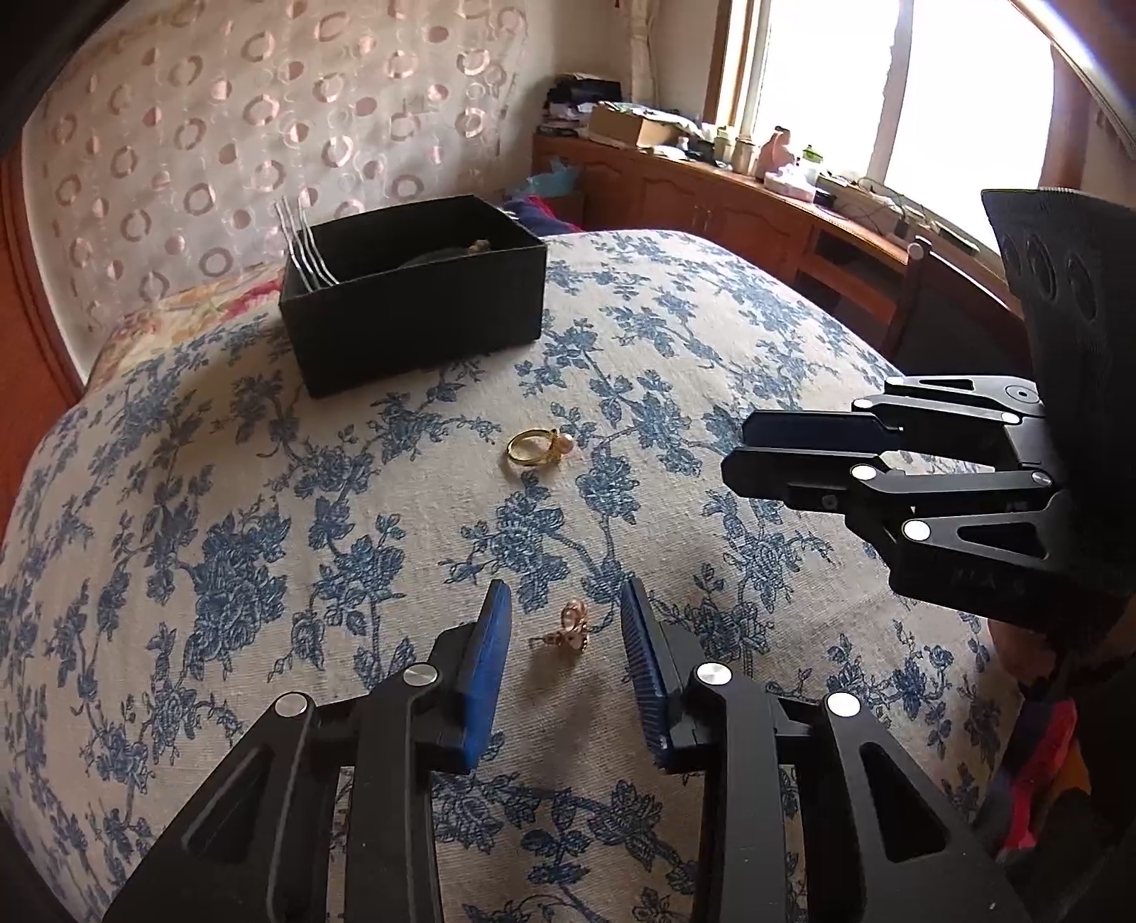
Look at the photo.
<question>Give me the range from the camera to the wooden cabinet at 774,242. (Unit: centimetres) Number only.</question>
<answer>107.6</answer>
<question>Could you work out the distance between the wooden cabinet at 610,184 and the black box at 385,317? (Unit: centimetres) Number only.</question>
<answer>176.7</answer>
